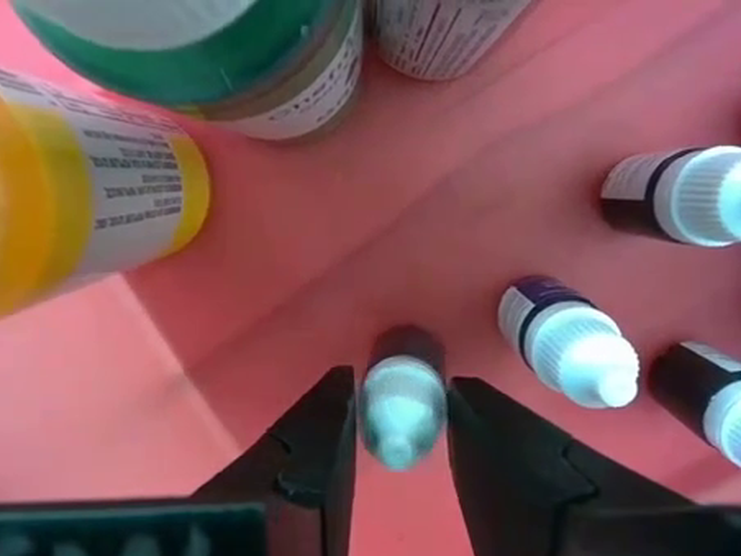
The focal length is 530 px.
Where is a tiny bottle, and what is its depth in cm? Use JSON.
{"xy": [720, 195], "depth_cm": 8.6}
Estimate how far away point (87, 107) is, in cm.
8.0
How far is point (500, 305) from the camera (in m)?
0.131
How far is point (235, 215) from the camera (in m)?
0.130
